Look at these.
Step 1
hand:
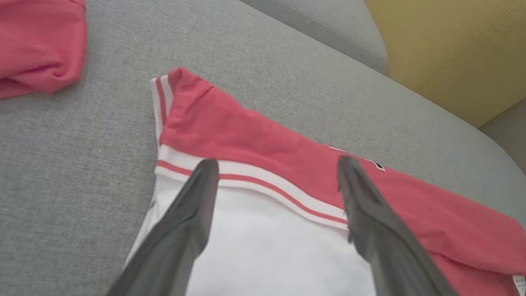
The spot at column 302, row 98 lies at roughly 30.1 centimeters from the camera.
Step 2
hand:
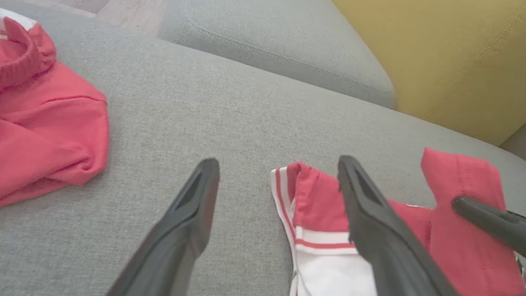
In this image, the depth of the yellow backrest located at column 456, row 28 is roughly 65.5 centimeters.
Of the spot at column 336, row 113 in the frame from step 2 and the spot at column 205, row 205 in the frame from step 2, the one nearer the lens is the spot at column 205, row 205 in the frame from step 2.
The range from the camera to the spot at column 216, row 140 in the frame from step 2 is 28.3 centimeters.
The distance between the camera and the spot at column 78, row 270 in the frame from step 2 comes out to 17.4 centimeters.
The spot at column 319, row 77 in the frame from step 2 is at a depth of 64.5 centimeters.
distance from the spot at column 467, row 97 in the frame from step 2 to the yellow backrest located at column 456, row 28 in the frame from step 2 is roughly 16.0 centimeters
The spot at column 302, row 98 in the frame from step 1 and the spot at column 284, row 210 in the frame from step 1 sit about 13.7 centimeters from each other.
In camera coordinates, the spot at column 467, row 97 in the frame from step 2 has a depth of 65.8 centimeters.
